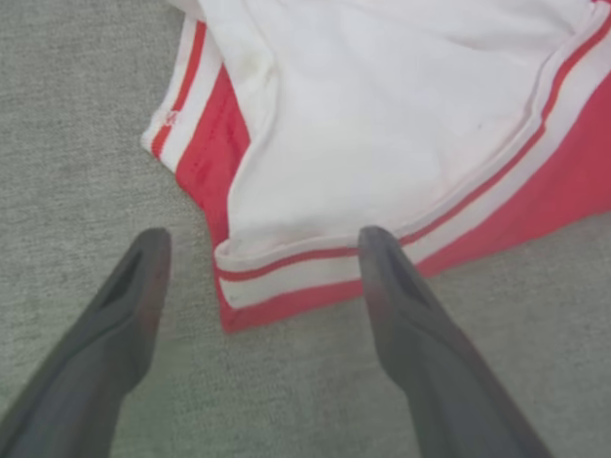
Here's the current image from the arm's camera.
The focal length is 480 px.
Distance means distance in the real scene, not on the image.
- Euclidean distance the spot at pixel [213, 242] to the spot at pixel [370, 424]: 0.07 m
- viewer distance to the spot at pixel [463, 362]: 0.07 m
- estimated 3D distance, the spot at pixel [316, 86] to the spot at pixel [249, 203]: 0.04 m
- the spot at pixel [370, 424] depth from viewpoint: 0.14 m
